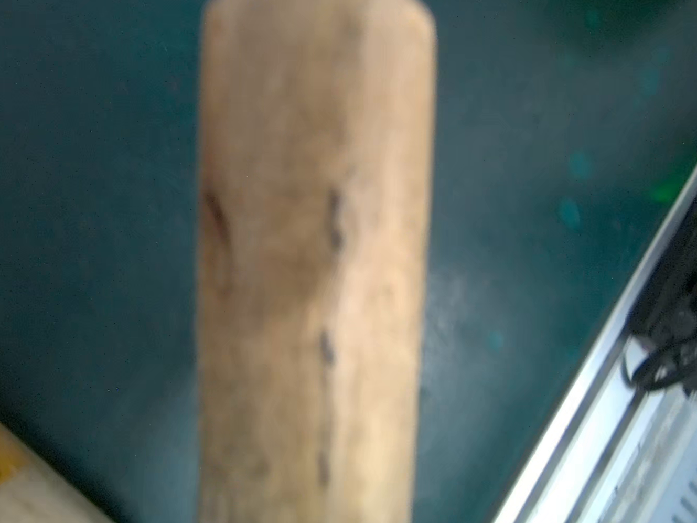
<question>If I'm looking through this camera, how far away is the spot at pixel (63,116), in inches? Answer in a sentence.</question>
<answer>That's 5.4 in.</answer>
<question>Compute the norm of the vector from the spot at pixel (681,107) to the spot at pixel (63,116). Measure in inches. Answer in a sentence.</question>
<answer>I get 13.9 in.</answer>
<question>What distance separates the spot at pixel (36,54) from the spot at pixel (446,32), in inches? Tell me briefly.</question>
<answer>Around 8.0 in.</answer>
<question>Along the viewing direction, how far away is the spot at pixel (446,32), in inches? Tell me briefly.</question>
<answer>Roughly 8.1 in from the viewpoint.</answer>
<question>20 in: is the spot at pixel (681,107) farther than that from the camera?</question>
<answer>No.</answer>
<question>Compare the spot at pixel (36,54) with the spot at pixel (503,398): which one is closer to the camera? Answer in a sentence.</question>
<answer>The spot at pixel (36,54) is closest.</answer>
